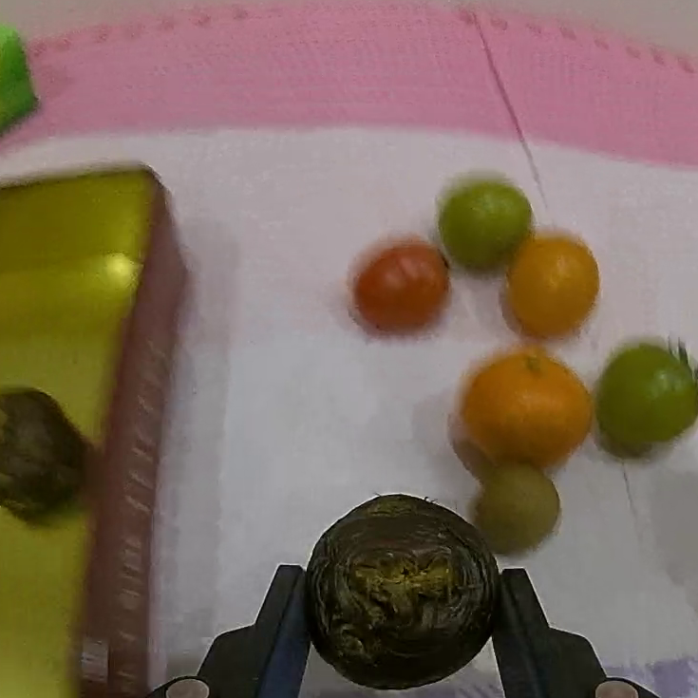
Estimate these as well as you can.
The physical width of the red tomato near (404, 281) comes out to 32 millimetres.
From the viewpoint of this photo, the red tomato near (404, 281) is 187 millimetres away.
